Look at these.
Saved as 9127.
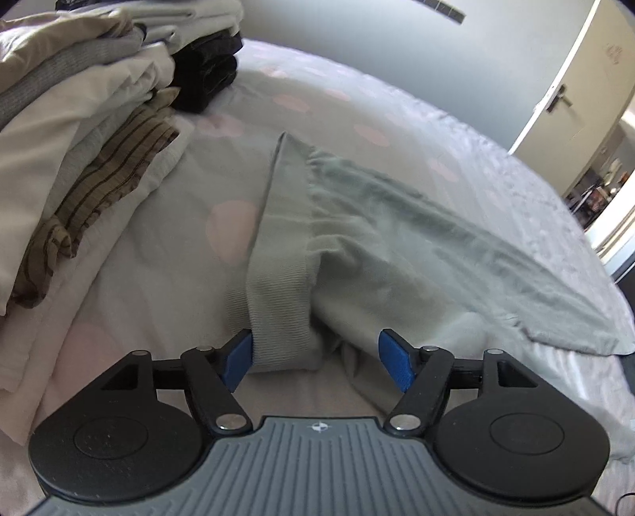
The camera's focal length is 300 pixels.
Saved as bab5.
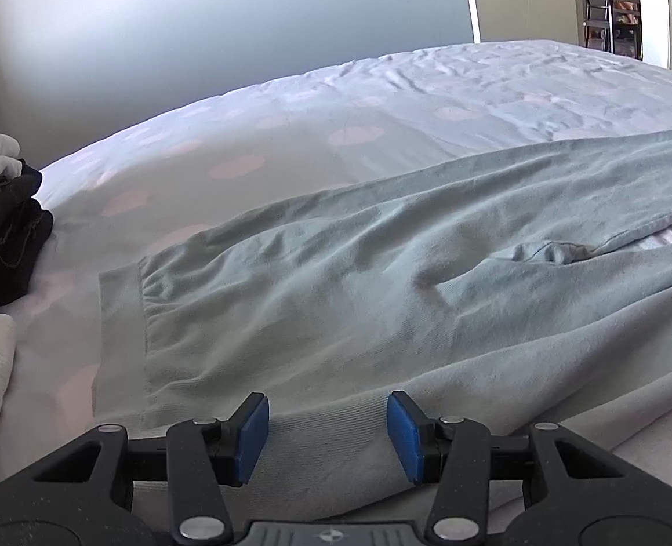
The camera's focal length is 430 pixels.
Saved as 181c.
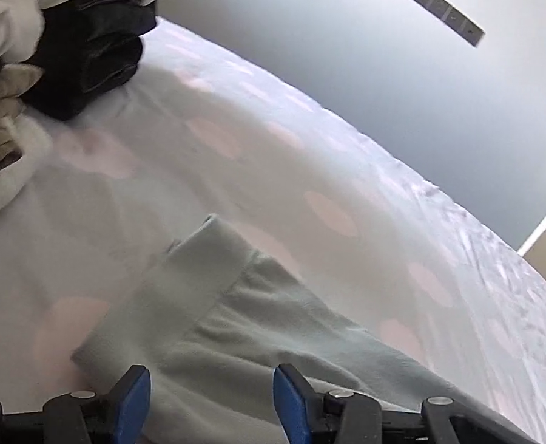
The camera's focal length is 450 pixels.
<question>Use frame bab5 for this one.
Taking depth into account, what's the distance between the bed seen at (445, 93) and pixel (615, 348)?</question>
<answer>59.5 cm</answer>
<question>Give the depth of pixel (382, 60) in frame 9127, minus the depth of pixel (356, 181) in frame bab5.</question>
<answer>107.9 cm</answer>
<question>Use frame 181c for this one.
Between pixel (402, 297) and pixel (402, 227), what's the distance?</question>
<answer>21.1 cm</answer>
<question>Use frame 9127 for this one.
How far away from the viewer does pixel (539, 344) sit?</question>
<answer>29.3 cm</answer>
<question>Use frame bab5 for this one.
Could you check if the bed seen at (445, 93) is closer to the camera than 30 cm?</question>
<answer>No</answer>
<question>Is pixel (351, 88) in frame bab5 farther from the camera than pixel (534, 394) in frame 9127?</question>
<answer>Yes</answer>
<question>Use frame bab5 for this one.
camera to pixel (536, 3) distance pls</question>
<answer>176.7 cm</answer>
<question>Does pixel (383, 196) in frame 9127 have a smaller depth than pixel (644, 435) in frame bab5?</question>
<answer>No</answer>
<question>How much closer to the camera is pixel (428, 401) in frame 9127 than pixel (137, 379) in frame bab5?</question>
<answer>16.6 cm</answer>
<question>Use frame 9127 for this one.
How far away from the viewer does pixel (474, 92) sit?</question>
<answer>151.9 cm</answer>
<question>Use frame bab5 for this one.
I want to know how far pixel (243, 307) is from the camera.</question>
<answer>27.0 cm</answer>
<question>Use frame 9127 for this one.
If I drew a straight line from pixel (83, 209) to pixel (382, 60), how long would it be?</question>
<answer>191.4 cm</answer>
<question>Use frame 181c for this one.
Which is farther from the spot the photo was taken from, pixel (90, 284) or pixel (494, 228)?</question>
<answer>Pixel (494, 228)</answer>
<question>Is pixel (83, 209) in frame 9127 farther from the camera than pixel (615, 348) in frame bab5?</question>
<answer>No</answer>
